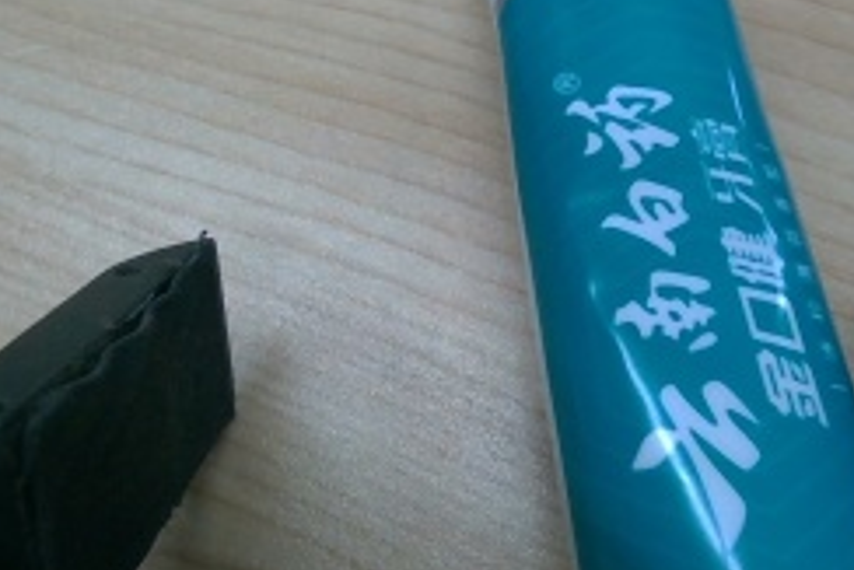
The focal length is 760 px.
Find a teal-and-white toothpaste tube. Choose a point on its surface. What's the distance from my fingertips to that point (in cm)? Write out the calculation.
Where the fingertips would meet: at (569, 282), depth ≈ 11.2 cm
Teal-and-white toothpaste tube: at (645, 260), depth ≈ 8.2 cm
Ahead = object depth - fingertip depth = 8.2 - 11.2 = -3.0 cm
Right of the fingertips ≈ 0.6 cm
Down from the fingertips ≈ -0.4 cm
Distance = sqrt(ahead^2 + right^2 + down^2) = sqrt((-3.0)^2 + 0.6^2 + (-0.4)^2) = 3.1 cm
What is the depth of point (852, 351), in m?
0.103
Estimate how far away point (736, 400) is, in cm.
7.3
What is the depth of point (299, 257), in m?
0.109
